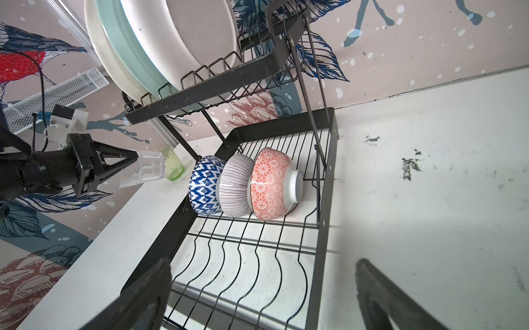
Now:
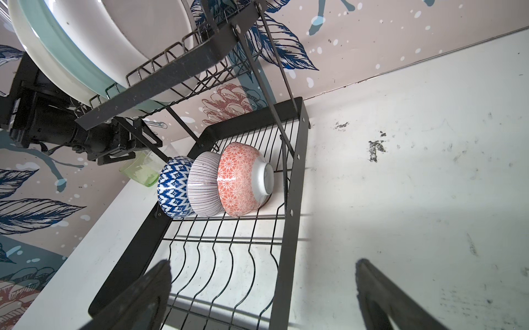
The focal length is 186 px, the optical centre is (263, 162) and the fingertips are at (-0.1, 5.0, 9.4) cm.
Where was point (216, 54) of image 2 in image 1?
[275, 66]
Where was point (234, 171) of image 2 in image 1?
[267, 176]
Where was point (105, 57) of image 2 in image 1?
[164, 59]
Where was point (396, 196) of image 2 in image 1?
[433, 218]
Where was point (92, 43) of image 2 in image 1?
[156, 47]
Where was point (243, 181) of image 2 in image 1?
[275, 186]
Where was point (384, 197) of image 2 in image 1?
[419, 218]
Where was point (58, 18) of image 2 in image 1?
[132, 24]
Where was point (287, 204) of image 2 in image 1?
[320, 214]
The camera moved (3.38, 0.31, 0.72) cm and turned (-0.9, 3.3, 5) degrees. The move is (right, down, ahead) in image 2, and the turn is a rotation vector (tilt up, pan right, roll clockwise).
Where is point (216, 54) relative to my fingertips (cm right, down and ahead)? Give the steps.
In image 1: (275, 66)
Lens distortion: small
Without the rotation = (275, 66) rotated by (0.9, -3.3, -5) degrees = (256, 62)
Parallax in x = 256 - 216 = 40 px
Pixels from centre = 256 - 263 = -7 px
Depth = (focal length × move right - pixels from centre × move ahead) / parallax = (186 × 3.38 - (-7) × 0.72) / 40 = (628.68 - (-5.04)) / 40 = 633.72 / 40 = 15.8 cm
Right of the camera ≈ -4.0 cm
Down from the camera ≈ -8.6 cm
Offset = (right, down, depth) - fingertips = (-4.0, -8.6, 15.8) - (-0.1, 5.0, 9.4) = (-3.9, -13.6, 6.4) cm
Between the fingers? no
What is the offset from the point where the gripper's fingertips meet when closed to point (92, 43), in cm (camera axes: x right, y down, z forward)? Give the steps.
In image 1: (156, 47)
Lens distortion: small
Without the rotation = (156, 47) rotated by (0.9, -3.3, -5) degrees = (130, 49)
Parallax in x = 130 - 92 = 38 px
Pixels from centre = 130 - 263 = -133 px
Depth = (focal length × move right - pixels from centre × move ahead) / parallax = (186 × 3.38 - (-133) × 0.72) / 38 = (628.68 - (-95.76)) / 38 = 724.44 / 38 = 19.1 cm
Right of the camera ≈ -17.7 cm
Down from the camera ≈ -11.5 cm
Offset = (right, down, depth) - fingertips = (-17.7, -11.5, 19.1) - (-0.1, 5.0, 9.4) = (-17.6, -16.5, 9.7) cm
Between the fingers? no
